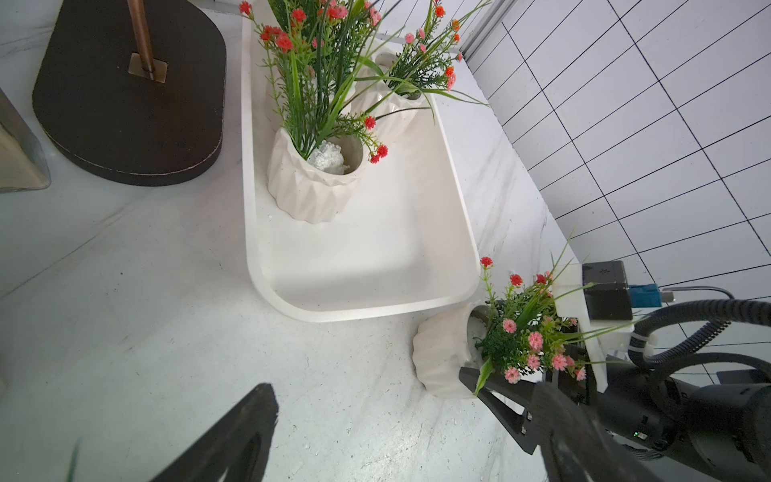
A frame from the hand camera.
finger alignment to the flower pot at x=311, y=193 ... left 3 inches, up 0 inches
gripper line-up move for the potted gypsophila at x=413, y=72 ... right 1 inch, up 4 inches
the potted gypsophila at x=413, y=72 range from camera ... 13 inches
